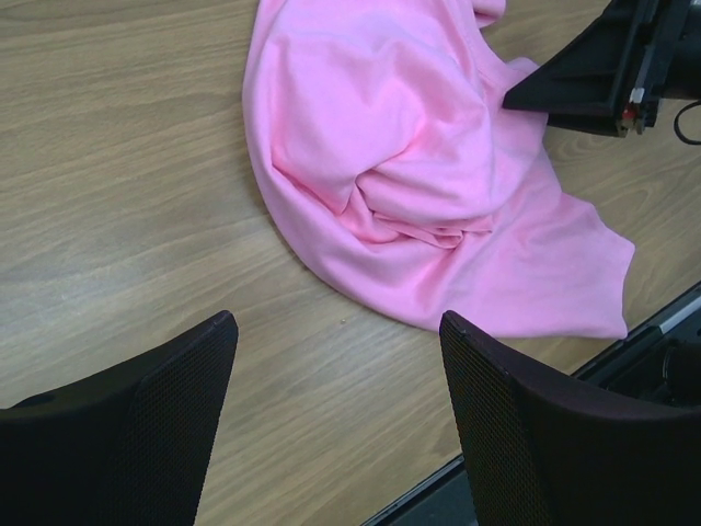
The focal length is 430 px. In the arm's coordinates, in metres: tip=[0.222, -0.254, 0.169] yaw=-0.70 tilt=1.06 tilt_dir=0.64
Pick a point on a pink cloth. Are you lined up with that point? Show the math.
Pink cloth: pixel (412, 191)
Spot straight below the gripper: (259, 325)
Error right in the image ≈ 0.091 m
Error up in the image ≈ 0.088 m
Image right, in the arm's axes = (cos(yaw), sin(yaw)) = (cos(-0.70), sin(-0.70)) = (0.765, -0.644)
Image up, in the arm's axes = (-sin(yaw), cos(yaw)) = (0.644, 0.765)
Move = error right × image right + error up × image up = 0.091 × (0.765, -0.644) + 0.088 × (0.644, 0.765) = (0.126, 0.009) m
New position = tip + move = (0.222, -0.254) + (0.126, 0.009) = (0.348, -0.245) m
Distance to move = √(0.126² + 0.009²) = 0.126 m
Lined up (within 0.02 m)? 0.126 ≥ 0.02, so no
